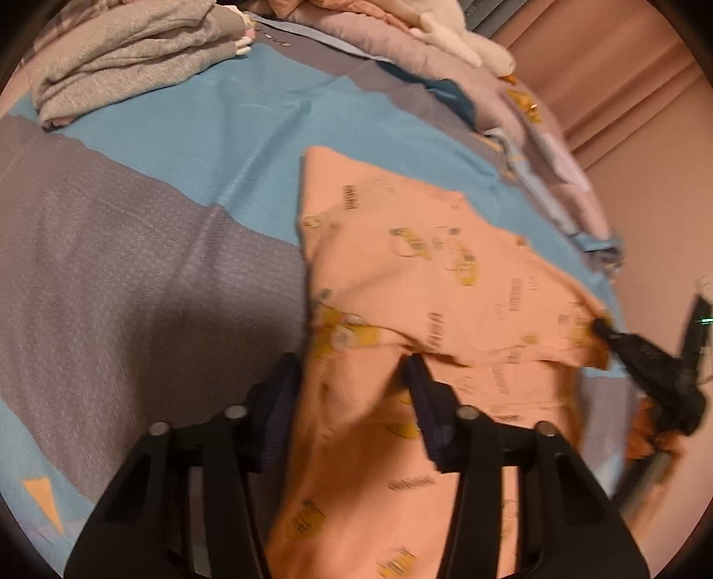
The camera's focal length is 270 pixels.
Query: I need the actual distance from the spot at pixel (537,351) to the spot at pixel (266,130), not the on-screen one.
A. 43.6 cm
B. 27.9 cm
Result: B. 27.9 cm
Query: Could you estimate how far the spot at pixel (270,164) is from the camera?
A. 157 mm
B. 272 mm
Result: A. 157 mm
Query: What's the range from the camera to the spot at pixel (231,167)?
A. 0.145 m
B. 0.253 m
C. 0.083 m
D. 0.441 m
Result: A. 0.145 m
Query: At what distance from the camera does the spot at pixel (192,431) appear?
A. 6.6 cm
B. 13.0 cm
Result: A. 6.6 cm
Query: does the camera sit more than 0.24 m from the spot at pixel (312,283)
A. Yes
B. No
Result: B. No
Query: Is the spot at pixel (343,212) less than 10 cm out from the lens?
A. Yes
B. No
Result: B. No
